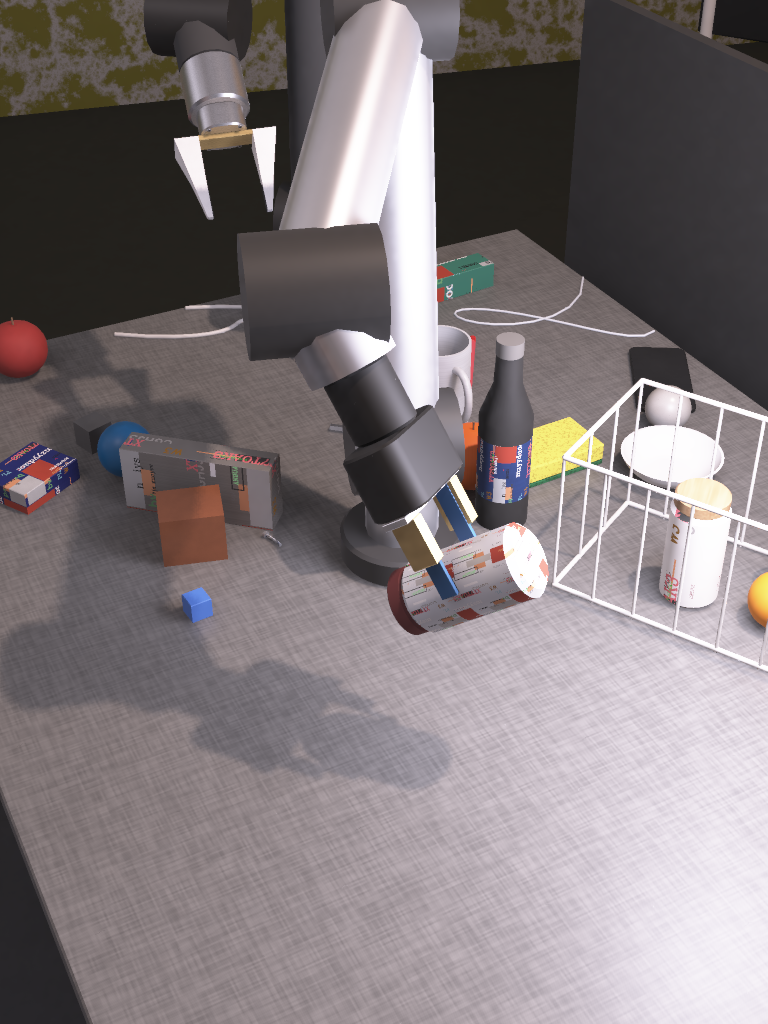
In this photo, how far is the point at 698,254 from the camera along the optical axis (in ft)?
6.500

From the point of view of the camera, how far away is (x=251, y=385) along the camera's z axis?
1.831 meters

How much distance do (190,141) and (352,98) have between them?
0.379m

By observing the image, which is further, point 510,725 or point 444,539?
point 444,539

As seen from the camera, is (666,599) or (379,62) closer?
(379,62)

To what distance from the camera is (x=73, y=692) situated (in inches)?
53.81

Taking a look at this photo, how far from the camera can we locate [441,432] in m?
1.174

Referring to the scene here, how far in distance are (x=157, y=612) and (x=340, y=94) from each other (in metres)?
0.577

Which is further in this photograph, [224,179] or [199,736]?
[224,179]

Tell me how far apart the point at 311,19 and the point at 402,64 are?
0.478 metres

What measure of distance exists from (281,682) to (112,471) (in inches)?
15.81

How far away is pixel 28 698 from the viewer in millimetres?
1360

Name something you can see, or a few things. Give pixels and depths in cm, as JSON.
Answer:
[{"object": "bottle", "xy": [504, 440], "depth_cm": 149.9}]

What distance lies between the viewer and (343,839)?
3.992 ft

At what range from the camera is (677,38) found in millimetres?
1891

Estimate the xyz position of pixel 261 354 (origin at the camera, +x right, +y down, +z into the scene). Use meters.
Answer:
(-0.098, -0.126, 1.113)

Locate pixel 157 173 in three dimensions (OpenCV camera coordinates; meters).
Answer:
(-0.681, -1.018, 4.187)

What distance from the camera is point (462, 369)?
5.493 feet
